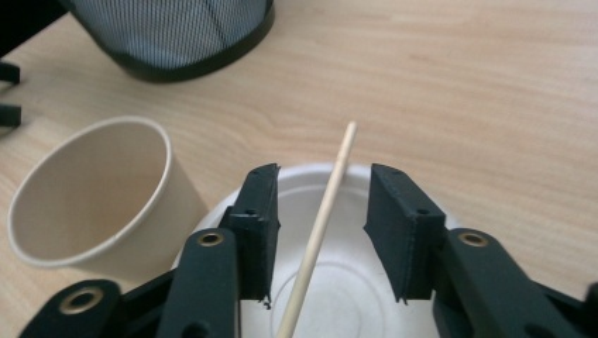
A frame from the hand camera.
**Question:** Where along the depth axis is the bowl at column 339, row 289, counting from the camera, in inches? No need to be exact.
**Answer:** About 6 in

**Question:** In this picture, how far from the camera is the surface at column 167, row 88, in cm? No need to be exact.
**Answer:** About 30 cm

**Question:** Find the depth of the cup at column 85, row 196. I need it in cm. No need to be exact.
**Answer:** About 16 cm

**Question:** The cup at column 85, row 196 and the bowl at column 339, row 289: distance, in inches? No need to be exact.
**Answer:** About 6 in

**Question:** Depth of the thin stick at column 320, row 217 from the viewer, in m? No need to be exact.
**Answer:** About 0.13 m

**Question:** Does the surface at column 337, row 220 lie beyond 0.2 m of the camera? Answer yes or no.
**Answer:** No

